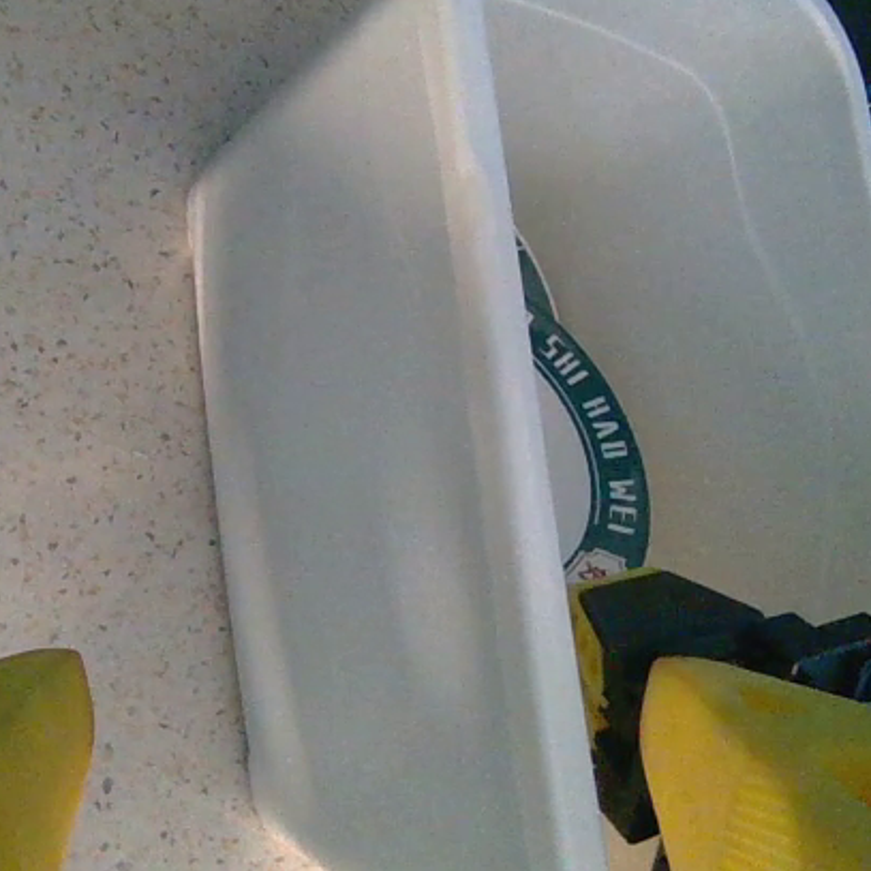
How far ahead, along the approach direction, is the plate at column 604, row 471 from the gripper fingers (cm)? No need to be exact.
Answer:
24
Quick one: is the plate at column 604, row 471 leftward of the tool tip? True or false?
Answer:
false
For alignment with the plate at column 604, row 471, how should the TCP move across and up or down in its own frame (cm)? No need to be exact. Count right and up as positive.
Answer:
(10, -12)
